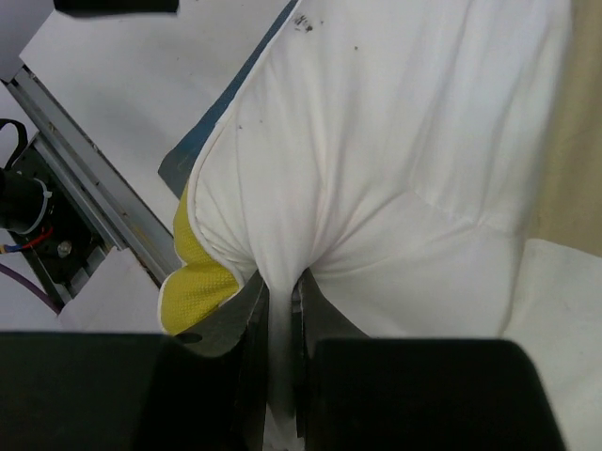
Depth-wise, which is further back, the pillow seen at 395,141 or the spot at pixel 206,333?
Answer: I think the pillow seen at 395,141.
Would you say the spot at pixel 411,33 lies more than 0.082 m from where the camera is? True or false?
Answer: True
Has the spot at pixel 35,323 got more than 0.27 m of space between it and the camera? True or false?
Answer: True
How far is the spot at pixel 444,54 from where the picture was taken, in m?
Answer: 0.205 m or so.
